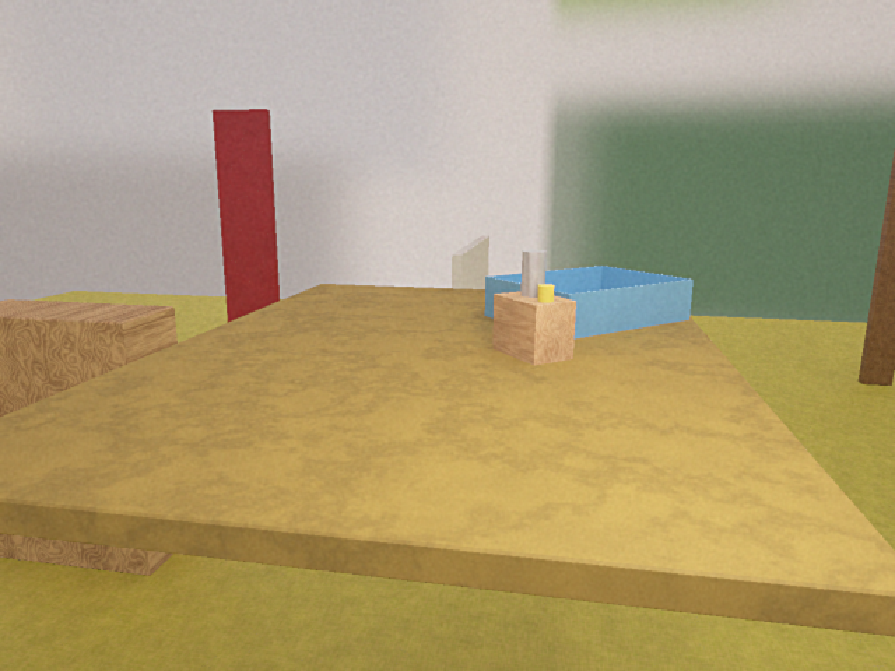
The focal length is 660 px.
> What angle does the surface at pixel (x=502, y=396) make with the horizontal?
0°
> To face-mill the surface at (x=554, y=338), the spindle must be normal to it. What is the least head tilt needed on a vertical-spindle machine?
90°
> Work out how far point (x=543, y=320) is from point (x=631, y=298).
26.7 centimeters
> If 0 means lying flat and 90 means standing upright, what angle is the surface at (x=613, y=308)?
90°
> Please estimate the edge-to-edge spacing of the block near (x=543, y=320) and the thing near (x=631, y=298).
6.2 centimeters
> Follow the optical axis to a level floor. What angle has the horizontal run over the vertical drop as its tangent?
77°
